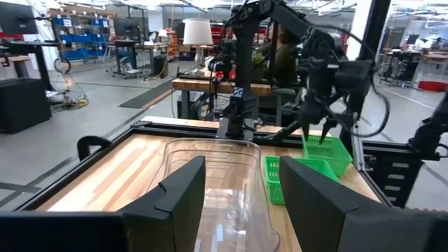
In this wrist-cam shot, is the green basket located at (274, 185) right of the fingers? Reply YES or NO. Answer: YES
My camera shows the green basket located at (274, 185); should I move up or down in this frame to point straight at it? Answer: To point right at the green basket located at (274, 185), the image-frame shift for the gripper is down.
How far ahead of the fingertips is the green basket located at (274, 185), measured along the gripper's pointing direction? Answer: The fingertips would draw level with the green basket located at (274, 185) after a forward move of 12.8 in.
